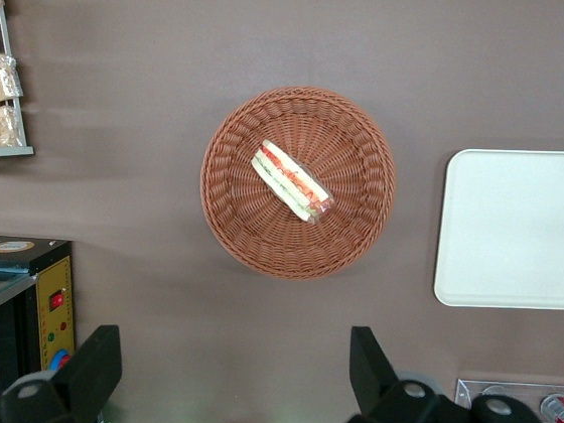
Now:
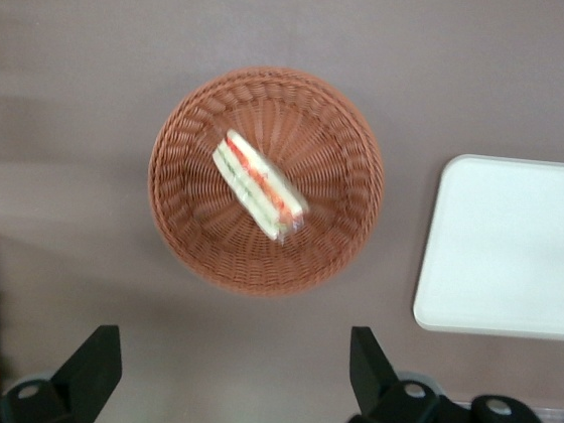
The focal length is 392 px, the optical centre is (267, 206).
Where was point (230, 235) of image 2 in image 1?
[267, 230]
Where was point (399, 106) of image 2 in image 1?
[404, 111]
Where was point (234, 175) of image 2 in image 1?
[270, 175]
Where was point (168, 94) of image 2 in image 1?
[213, 115]
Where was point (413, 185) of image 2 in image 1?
[423, 178]
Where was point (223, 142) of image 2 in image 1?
[259, 150]
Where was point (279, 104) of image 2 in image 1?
[303, 116]
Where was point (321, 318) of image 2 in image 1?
[352, 302]
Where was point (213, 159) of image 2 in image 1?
[251, 165]
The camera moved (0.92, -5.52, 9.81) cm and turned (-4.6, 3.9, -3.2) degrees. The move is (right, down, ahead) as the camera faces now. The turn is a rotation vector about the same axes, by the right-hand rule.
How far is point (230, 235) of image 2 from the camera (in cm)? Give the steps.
Match in image 1: (267, 230)
Lens distortion: small
Corrected for the turn = (267, 230) rotated by (4.6, -3.9, 3.2) degrees = (240, 198)
Disparity in y = 198 − 235 = -37 px
Pixels from centre = 198 − 206 = -8 px
Depth = (focal length × move down − pixels from centre × move ahead) / disparity = (392 × (-5.52) − (-8) × 9.81) / (-37) = (-2163.84 − (-78.48)) / (-37) = -2085.36 / (-37) = 56.4 cm
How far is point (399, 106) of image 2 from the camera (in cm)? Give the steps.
Match in image 1: (404, 111)
Lens distortion: small
Corrected for the turn = (404, 111) rotated by (4.6, -3.9, 3.2) degrees = (383, 87)
Disparity in y = 87 − 106 = -19 px
Pixels from centre = 87 − 206 = -119 px
Depth = (focal length × move down − pixels from centre × move ahead) / disparity = (392 × (-5.52) − (-119) × 9.81) / (-19) = (-2163.84 − (-1167.39)) / (-19) = -996.45 / (-19) = 52.4 cm
